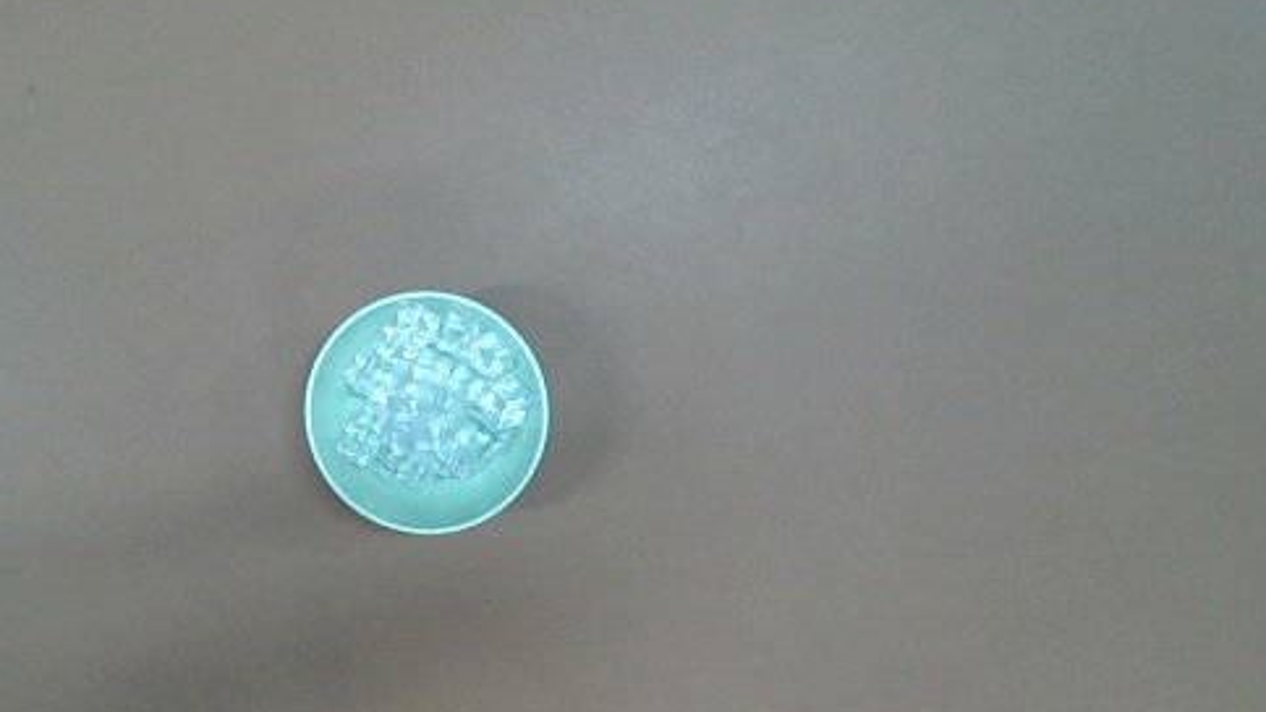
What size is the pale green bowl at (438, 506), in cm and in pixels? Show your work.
True span ≈ 13.5 cm
Opposite edges: (304, 412), (547, 412)
Span in pixels = 547 − 304 = 243 px
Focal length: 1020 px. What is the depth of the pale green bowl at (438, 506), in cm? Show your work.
Distance = focal length × true span / span in pixels = 1020 × 13.5 / 243 = 56.7 cm
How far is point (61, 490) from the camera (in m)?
0.621
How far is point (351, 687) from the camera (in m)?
0.643
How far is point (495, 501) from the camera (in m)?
0.576
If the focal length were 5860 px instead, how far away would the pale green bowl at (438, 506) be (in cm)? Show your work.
Distance = focal length × true span / span in pixels = 5860 × 13.5 / 243 = 325.6 cm
